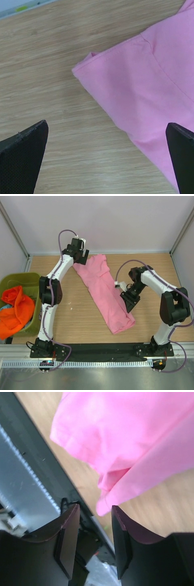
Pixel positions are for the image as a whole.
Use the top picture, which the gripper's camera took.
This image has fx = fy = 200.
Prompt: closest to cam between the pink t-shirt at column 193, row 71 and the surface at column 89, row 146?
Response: The pink t-shirt at column 193, row 71.

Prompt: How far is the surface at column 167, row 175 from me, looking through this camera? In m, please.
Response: Around 0.237 meters.

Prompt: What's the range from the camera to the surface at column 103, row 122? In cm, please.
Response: Around 25.7 centimeters.

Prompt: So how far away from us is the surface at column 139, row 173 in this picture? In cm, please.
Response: Around 24.8 centimeters.

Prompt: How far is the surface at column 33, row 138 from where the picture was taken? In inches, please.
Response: Around 4.9 inches.

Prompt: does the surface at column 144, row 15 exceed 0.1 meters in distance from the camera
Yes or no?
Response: Yes.

